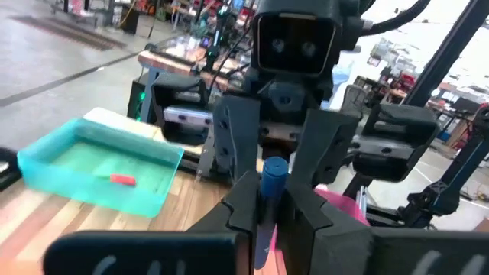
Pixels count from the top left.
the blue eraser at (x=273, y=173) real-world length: 14 millimetres.
